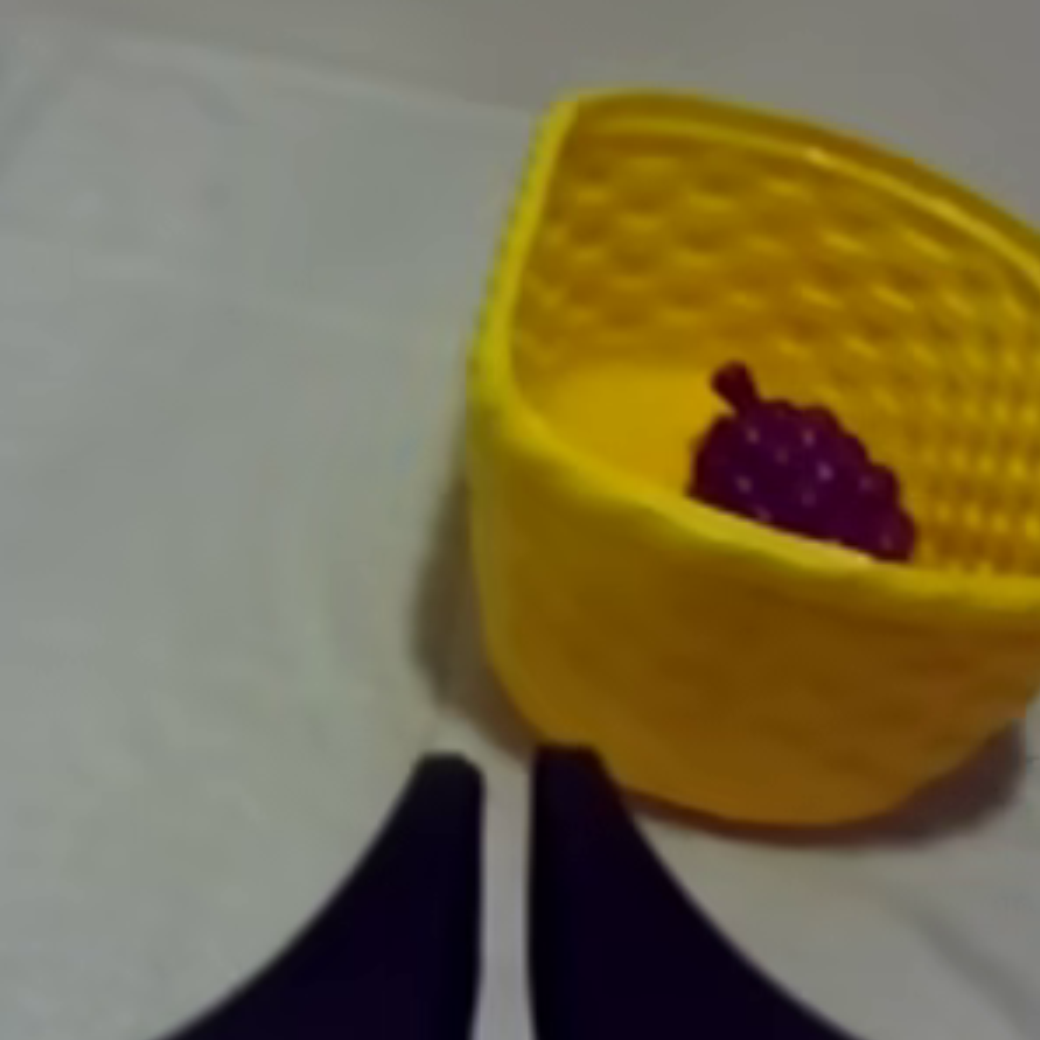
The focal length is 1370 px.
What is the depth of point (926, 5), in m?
0.597
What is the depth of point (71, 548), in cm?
36.7
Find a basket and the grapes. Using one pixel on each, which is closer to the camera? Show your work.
Basket: at (747, 663), depth ≈ 29.6 cm
Grapes: at (800, 477), depth ≈ 39.0 cm
Depths: 29.6 < 39.0
Answer: basket
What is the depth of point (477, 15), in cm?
61.2
